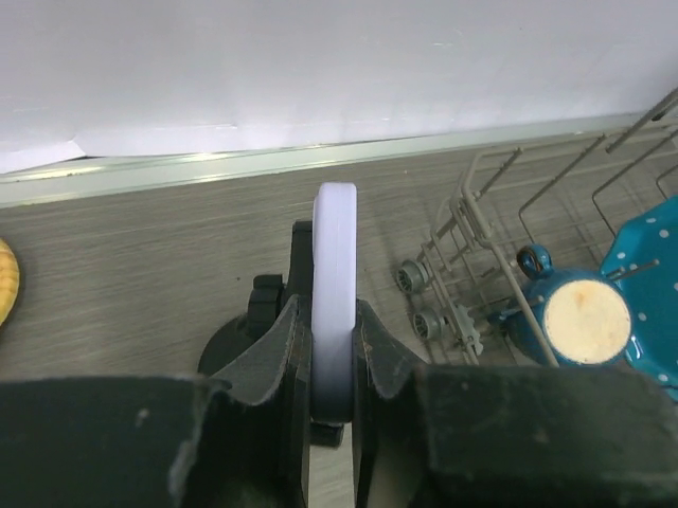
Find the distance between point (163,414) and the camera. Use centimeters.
3.2 cm.
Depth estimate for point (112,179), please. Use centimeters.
40.2 cm.
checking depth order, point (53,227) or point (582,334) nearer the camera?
Point (582,334).
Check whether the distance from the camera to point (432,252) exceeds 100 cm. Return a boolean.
False
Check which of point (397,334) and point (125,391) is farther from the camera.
Point (397,334).
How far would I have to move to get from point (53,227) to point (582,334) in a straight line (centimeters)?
44.5 cm.
